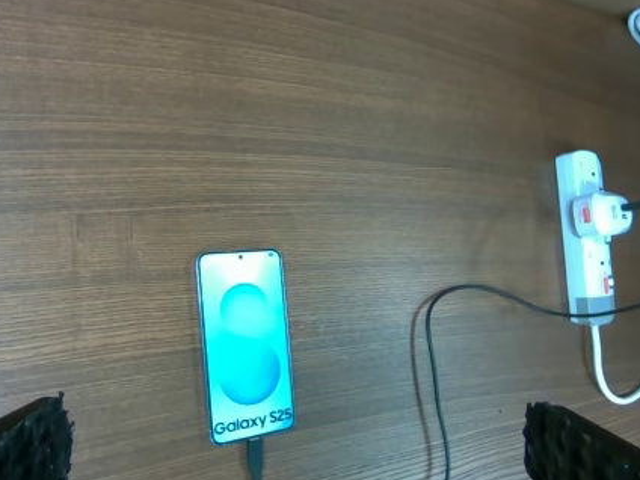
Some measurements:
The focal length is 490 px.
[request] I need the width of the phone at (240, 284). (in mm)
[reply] 69
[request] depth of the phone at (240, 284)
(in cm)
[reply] 38.5
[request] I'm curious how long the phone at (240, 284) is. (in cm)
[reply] 14.3
